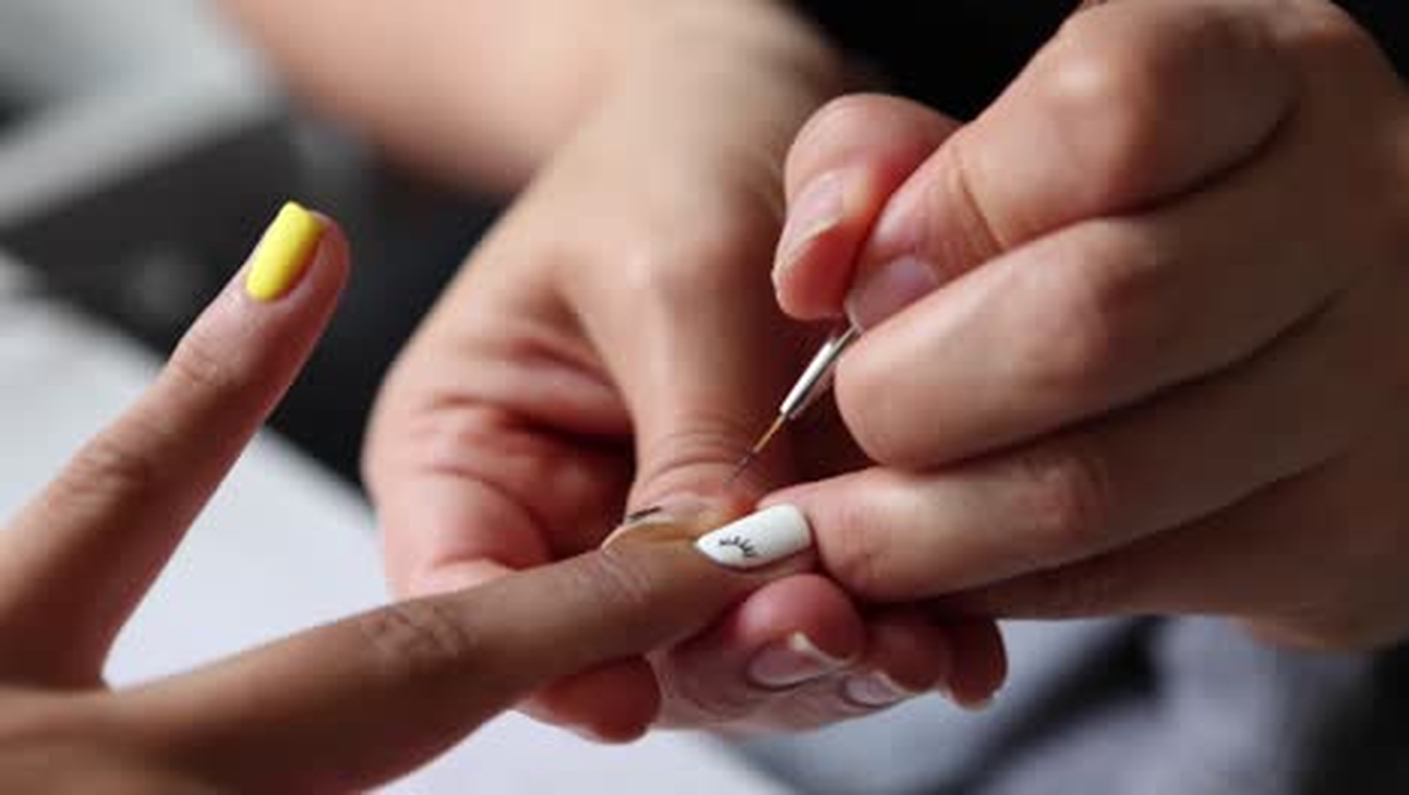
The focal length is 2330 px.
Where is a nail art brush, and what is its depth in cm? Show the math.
Pixel: (802, 392)
Endpoints: (730, 483), (853, 326)
Size in pixels = sqrt((853 - 730)^2 + (483 - 326)^2) = 199 px
Real size: about 2.5 cm
Depth = focal length * real size / size in pixels = 2330 * 2.5 / 199 = 29.3 cm
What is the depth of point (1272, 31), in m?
0.261
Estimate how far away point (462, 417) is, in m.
0.335
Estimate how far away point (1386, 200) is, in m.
0.266
